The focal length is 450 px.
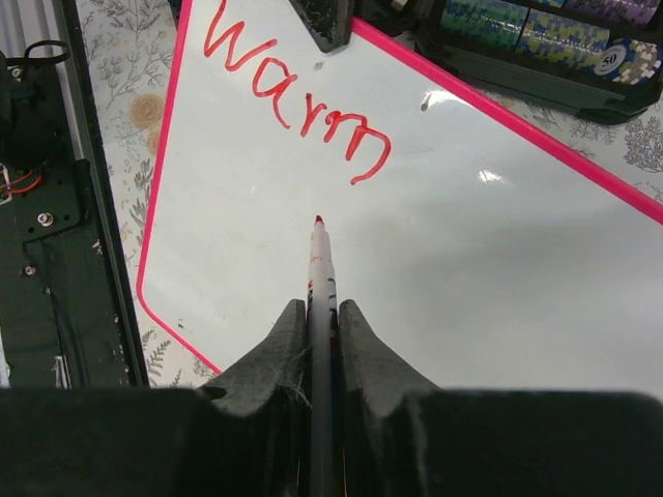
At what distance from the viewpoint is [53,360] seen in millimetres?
428

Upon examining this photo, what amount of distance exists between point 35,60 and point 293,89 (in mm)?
403

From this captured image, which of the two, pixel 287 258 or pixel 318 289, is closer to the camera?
pixel 318 289

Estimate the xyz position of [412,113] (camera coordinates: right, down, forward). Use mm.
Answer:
(37, -62, 206)

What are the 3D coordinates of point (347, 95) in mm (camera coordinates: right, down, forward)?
(8, -74, 218)

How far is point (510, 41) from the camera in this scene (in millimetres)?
385

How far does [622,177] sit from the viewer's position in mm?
413

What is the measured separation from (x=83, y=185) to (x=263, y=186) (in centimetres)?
29.0

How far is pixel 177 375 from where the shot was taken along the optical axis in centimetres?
41.8

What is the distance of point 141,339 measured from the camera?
42.7cm

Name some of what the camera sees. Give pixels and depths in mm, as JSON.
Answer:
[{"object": "red marker", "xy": [321, 269], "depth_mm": 158}, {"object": "whiteboard", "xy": [503, 290], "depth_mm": 230}]

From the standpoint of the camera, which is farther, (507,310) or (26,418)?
(507,310)

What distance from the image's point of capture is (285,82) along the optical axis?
0.758ft

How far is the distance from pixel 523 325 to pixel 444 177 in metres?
0.090

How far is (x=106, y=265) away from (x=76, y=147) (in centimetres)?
13.6

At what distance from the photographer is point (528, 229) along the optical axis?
20.8cm

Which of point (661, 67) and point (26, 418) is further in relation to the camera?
point (661, 67)

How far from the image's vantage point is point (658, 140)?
0.416 m
